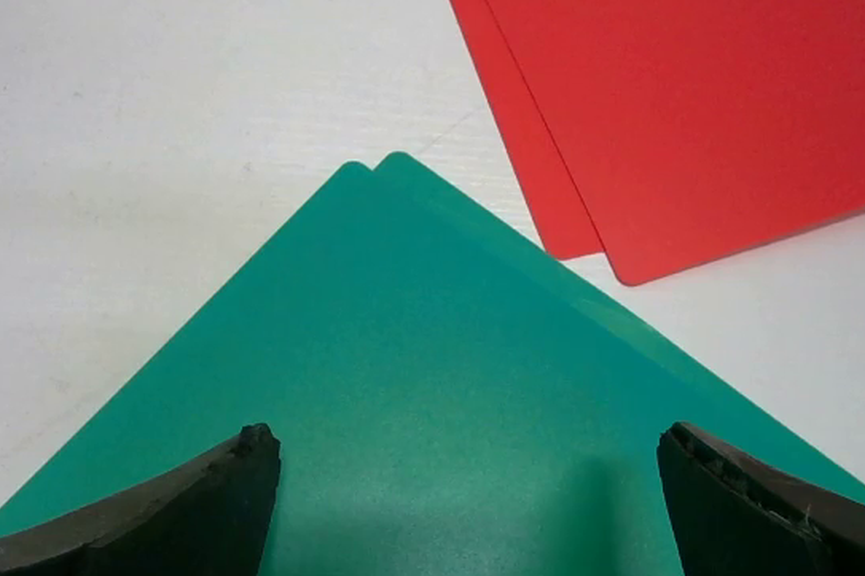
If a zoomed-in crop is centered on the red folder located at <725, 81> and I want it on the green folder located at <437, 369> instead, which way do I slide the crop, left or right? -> left
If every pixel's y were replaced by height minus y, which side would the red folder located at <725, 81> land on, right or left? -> right
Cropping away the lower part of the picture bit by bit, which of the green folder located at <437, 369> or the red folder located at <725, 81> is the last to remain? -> the red folder
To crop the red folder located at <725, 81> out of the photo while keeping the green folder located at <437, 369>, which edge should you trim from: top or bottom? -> top
